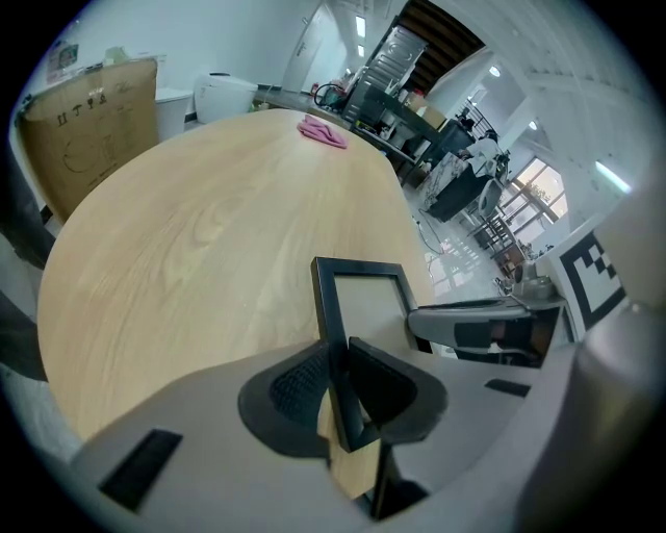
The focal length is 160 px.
Between the pink cloth located at [324, 132] and the spot at [384, 246], what's the distance (millimetres)? Digits only.
390
The pink cloth located at [324, 132] — depth (millimetres)? Digits only.
365
What's the camera's distance to the spot at [204, 319] (millimetres)? Digits only.
85
What's the z-distance of the spot at [285, 297] from the camera (millimetres)? Digits only.
120
Would you say the spot at [384, 246] is behind the spot at [433, 235], depth-wise, from the camera's view?
no
What's farther from the viewpoint: the spot at [267, 240] or the spot at [404, 198]?
spot at [404, 198]
please estimate depth for the spot at [259, 196]
(in millimetres) Digits only.
162
Let me check the distance from the spot at [204, 319] to the spot at [404, 198]. (in millimetres) Digits only.
436
